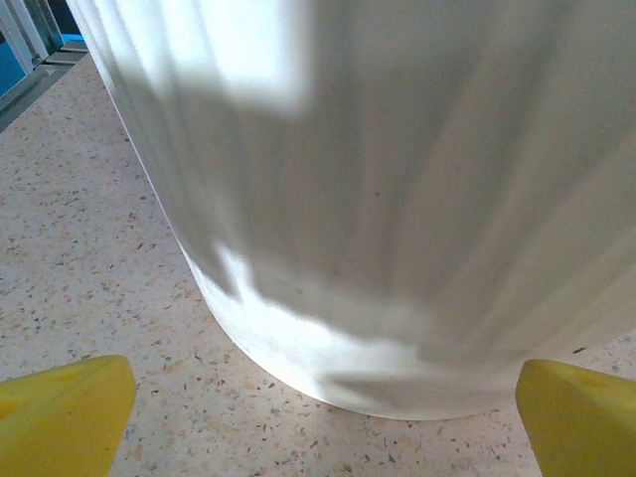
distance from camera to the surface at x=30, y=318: 17.9 centimeters
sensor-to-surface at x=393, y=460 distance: 14.5 centimeters
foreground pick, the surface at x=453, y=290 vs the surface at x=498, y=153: The surface at x=498, y=153
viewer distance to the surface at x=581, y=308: 8.3 centimeters
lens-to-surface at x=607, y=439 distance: 6.5 centimeters
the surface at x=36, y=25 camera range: 38.6 centimeters
